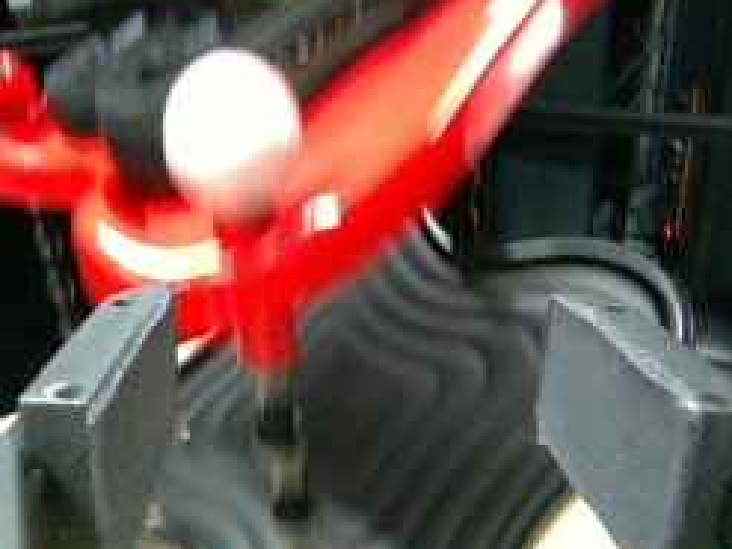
What depth would a depth sensor at the camera report for the pale knob seen at (235,117)? Approx. 13.4 cm
What's the depth of pixel (727,497) in this frame? Approx. 7.2 cm
What's the distance to pixel (48,422) from the camera position? Approx. 6.6 cm
am i right that pixel (256,520) is further from camera than pixel (650,197) No
